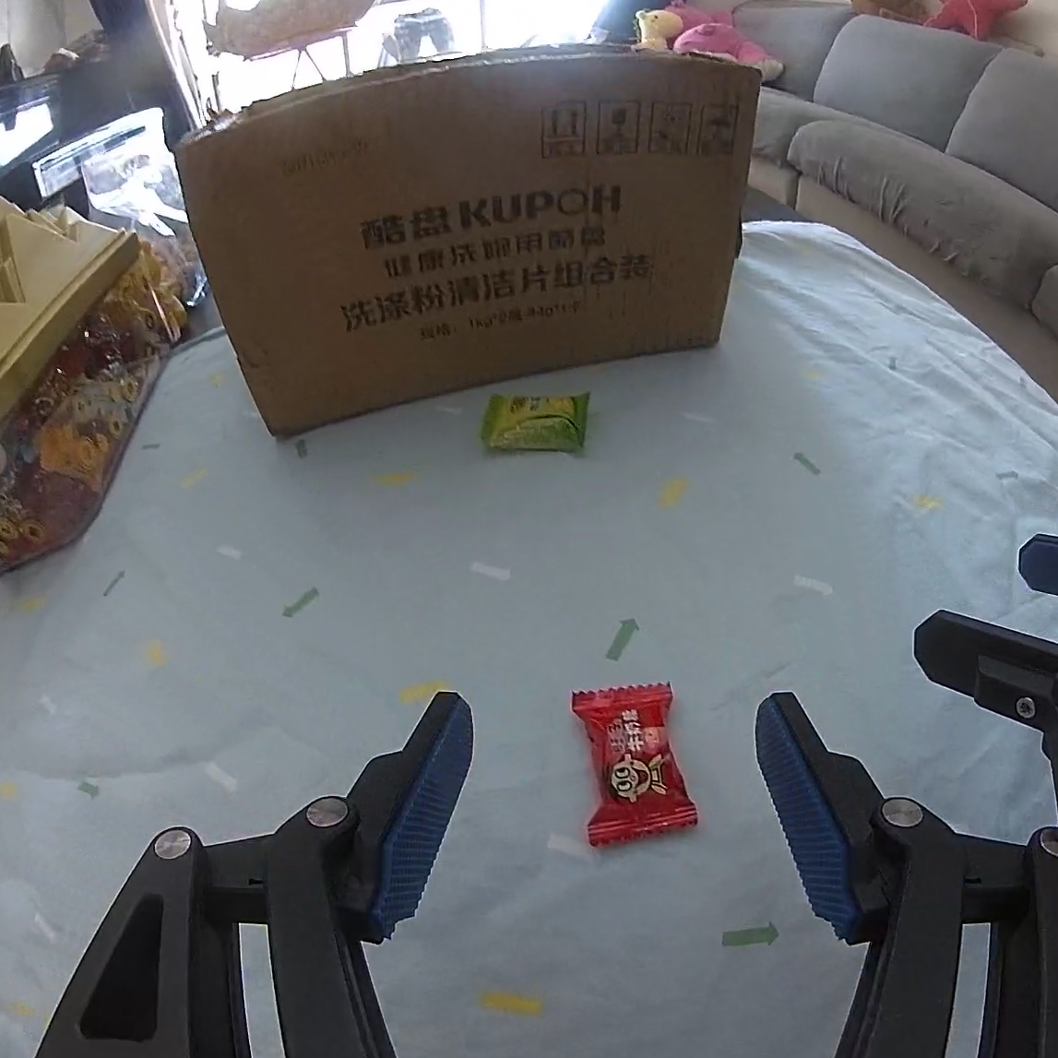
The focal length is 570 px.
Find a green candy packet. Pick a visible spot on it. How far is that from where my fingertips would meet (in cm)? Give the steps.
Where the fingertips would meet: at (611, 705), depth: about 13.1 cm
Green candy packet: at (519, 422), depth: about 22.1 cm
Ahead = object depth - fingertip depth = 22.1 - 13.1 = 9.0 cm
Right of the fingertips: about -3.7 cm
Down from the fingertips: about -8.9 cm
Distance = sqrt(ahead^2 + right^2 + down^2) = sqrt(9.0^2 + (-3.7)^2 + (-8.9)^2) = 13.2 cm
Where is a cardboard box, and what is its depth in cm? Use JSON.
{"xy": [412, 231], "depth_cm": 18.1}
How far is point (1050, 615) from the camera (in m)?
0.18
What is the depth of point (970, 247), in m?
0.69
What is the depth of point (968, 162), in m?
1.03
